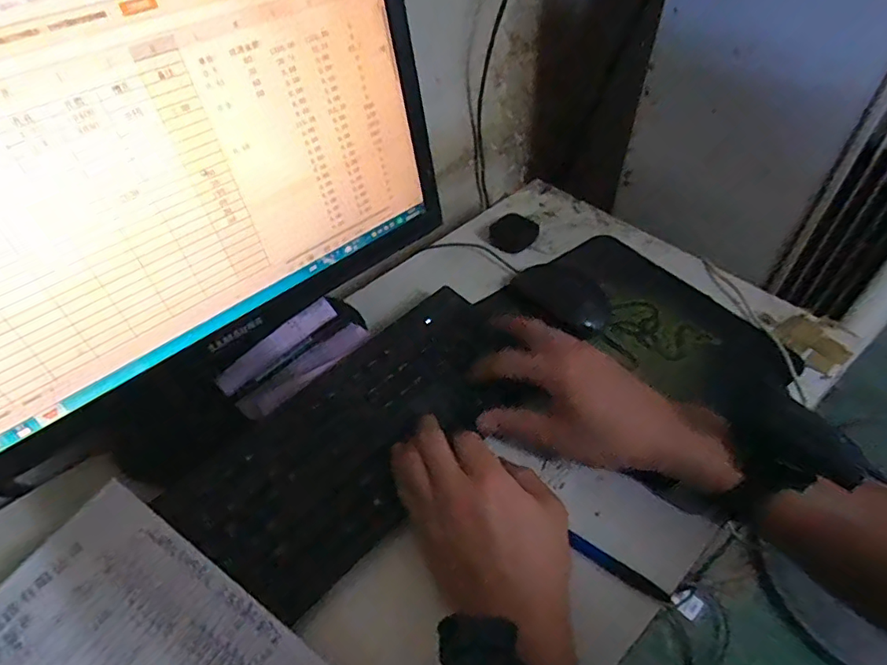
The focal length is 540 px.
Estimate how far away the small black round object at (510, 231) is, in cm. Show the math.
Endpoints: (488, 233), (539, 233)
Physical span ≈ 5.9 cm
Span in pixels = 539 - 488 = 51 px
Depth = focal length × physical span / span in pixels = 540 × 5.9 / 51 = 62.5 cm
